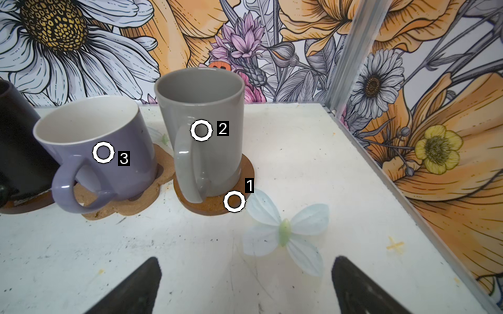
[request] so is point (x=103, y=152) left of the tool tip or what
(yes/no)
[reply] yes
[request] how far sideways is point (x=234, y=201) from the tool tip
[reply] left by 13 millimetres
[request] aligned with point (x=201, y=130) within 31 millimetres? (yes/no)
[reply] no
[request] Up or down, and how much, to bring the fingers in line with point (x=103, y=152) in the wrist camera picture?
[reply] up by 26 millimetres
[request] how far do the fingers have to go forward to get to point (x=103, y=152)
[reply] 90 millimetres
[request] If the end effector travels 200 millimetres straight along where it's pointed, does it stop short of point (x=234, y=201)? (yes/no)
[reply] no
